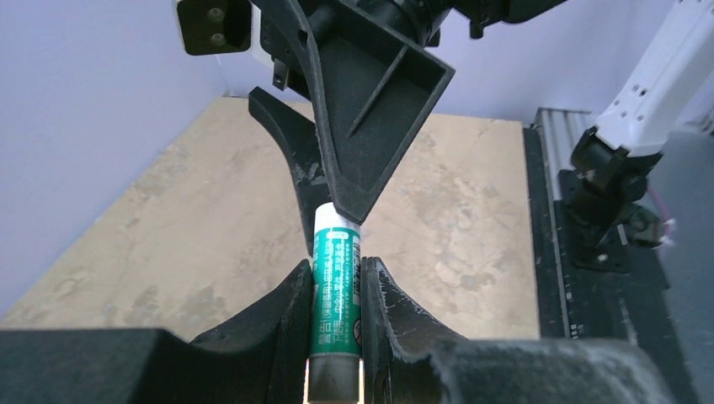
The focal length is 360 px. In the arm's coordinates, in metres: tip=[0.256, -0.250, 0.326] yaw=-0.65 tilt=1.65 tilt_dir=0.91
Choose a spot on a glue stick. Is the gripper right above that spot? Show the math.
Glue stick: pixel (335, 327)
Going straight down, the gripper lands at: (343, 264)
Gap right in the image ≈ 0.000 m
Gap up in the image ≈ -0.034 m
Image right, in the arm's axes = (cos(yaw), sin(yaw)) = (cos(-0.65), sin(-0.65)) = (0.796, -0.605)
Image up, in the arm's axes = (-sin(yaw), cos(yaw)) = (0.605, 0.796)
Move = gap right * image right + gap up * image up = 0.000 * (0.796, -0.605) + (-0.034) * (0.605, 0.796) = (-0.021, -0.027) m
New position = tip + move = (0.256, -0.250) + (-0.021, -0.027) = (0.235, -0.277) m
Distance to move = sqrt((-0.021)^2 + (-0.027)^2) = 0.034 m
Lined up (within 0.02 m)? 0.034 >= 0.02, so no
